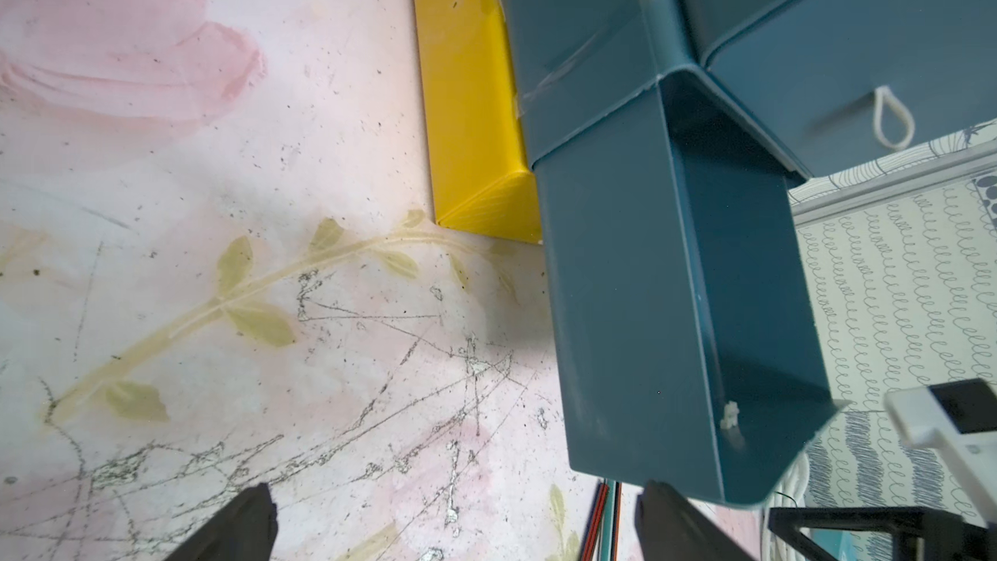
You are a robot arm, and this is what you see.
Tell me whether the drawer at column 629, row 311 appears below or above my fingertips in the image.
above
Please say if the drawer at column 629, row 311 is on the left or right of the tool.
right
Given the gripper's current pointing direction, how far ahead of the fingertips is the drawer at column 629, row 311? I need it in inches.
roughly 2.5 inches
